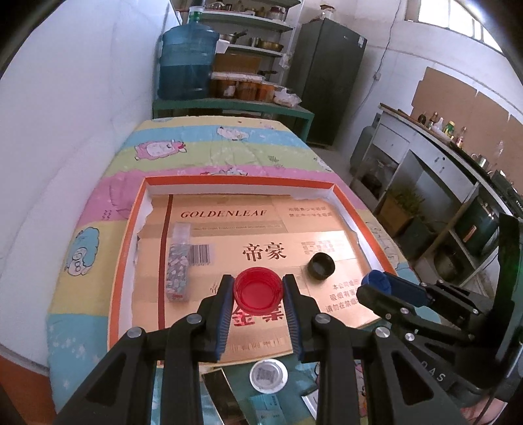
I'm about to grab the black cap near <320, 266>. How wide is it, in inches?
approx. 1.2 inches
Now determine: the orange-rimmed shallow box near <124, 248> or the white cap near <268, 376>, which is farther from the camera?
the orange-rimmed shallow box
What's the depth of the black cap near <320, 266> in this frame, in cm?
approx. 21.6 centimetres
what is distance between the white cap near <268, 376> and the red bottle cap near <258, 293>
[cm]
approx. 8.2 centimetres
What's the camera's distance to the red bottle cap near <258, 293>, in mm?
approx. 117 millimetres
